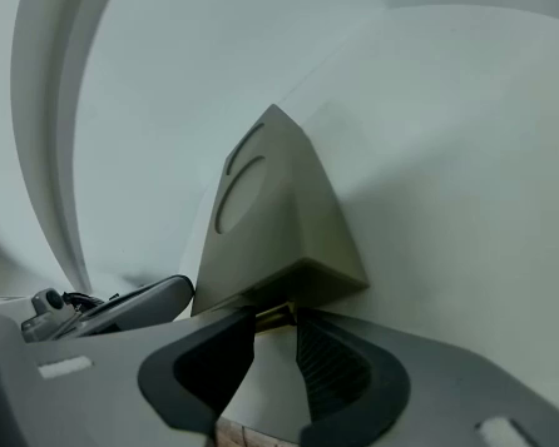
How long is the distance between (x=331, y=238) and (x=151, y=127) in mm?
654

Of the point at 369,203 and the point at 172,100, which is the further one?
the point at 172,100

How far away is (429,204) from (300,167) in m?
0.09

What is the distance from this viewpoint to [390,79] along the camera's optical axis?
17.2cm

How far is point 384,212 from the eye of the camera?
0.12 metres

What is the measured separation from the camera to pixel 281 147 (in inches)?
5.79

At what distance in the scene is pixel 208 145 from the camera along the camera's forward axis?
55.2cm

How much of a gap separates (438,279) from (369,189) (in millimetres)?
82

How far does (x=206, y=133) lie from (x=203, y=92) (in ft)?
0.41

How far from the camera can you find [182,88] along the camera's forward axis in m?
0.41

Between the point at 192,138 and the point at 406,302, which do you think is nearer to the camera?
the point at 406,302

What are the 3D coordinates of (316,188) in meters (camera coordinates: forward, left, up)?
(0.136, -0.027, 0.026)

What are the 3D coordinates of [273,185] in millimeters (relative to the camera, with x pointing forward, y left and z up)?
(123, 4, 25)

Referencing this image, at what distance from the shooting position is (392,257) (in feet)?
0.34

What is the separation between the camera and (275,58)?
37.1 cm

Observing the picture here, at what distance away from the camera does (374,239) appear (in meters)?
0.12

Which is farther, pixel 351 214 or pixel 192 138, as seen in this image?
pixel 192 138

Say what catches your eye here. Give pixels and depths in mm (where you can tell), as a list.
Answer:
- small brass-coloured handle [273, 314]
- box [273, 219]: 105 mm
